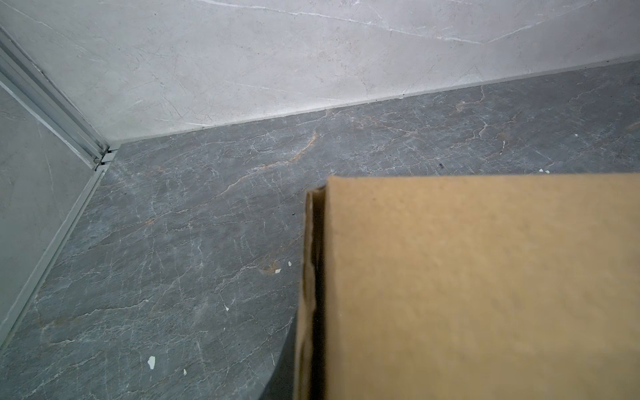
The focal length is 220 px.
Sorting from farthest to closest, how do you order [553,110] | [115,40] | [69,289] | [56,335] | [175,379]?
[553,110] > [115,40] > [69,289] > [56,335] > [175,379]

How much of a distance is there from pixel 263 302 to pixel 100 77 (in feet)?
1.367

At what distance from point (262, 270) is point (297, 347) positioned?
0.188m

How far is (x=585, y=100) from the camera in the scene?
0.391 meters

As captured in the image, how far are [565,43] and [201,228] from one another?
0.738 meters

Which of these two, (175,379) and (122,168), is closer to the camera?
(175,379)

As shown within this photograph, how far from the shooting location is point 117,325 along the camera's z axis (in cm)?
22.1

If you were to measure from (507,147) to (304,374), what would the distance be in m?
0.407

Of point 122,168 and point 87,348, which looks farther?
point 122,168

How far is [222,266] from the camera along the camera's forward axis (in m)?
0.250

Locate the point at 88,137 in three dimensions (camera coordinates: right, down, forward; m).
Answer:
(-0.409, -0.085, 0.396)

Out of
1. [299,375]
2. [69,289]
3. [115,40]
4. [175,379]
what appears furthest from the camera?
[115,40]

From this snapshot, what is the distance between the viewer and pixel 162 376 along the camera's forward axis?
0.195m

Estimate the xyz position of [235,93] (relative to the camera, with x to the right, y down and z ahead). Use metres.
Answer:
(-0.152, -0.162, 0.406)

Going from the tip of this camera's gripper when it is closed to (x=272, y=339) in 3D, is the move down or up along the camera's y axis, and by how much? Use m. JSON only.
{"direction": "down", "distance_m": 0.078}

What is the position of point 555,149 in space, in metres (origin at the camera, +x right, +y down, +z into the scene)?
(0.343, -0.055, 0.326)

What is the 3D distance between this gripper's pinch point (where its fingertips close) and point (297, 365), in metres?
0.032

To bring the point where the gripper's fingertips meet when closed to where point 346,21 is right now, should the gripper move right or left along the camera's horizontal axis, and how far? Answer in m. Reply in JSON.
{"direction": "right", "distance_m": 0.044}

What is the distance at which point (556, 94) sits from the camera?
40.6 cm

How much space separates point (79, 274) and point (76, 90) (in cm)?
28.7

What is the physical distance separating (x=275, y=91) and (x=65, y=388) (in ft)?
1.380

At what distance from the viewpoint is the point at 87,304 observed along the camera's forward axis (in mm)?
235

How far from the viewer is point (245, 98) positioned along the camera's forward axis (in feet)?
1.363

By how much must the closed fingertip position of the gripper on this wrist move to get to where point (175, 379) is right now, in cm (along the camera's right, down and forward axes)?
(-12.3, 10.2, 9.9)

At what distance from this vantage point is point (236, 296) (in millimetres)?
230

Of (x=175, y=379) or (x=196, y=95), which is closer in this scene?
(x=175, y=379)

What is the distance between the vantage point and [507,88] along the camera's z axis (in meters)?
0.424
